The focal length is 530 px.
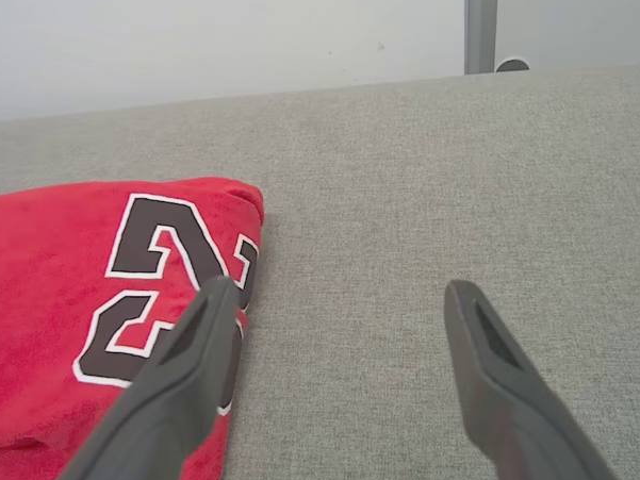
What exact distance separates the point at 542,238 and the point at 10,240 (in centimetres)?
26.9

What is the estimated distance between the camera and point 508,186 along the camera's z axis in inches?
12.34

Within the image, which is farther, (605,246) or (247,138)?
(247,138)

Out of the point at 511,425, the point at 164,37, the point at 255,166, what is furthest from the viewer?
the point at 164,37

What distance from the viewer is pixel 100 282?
0.788 ft

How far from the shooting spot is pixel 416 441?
0.716 ft

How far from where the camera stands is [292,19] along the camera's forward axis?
625 mm

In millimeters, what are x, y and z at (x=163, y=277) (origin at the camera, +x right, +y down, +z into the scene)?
(-69, 16, 236)

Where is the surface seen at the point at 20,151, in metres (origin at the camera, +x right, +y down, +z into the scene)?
(-0.256, -0.076, 0.447)

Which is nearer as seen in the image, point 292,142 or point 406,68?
point 292,142

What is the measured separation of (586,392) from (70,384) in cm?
21.0

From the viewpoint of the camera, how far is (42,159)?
1.407 ft

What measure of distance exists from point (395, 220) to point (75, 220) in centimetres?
17.0

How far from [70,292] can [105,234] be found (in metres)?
0.03

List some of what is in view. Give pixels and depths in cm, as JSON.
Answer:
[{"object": "garment", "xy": [5, 332], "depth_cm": 23.6}]

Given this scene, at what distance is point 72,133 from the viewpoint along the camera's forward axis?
459mm

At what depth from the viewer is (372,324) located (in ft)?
0.85

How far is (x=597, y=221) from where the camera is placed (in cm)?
28.2
